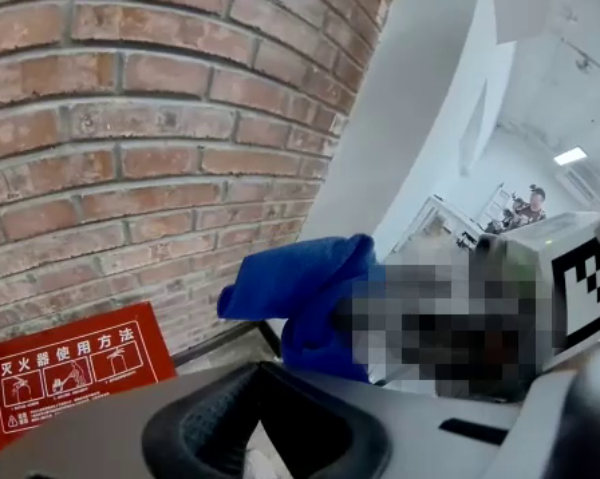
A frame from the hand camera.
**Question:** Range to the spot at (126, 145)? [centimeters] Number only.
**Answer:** 20.0

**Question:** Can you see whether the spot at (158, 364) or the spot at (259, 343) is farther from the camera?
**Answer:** spot at (259, 343)

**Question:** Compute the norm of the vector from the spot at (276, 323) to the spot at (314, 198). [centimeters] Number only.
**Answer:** 55.8

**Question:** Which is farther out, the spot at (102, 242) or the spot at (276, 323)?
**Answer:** spot at (276, 323)

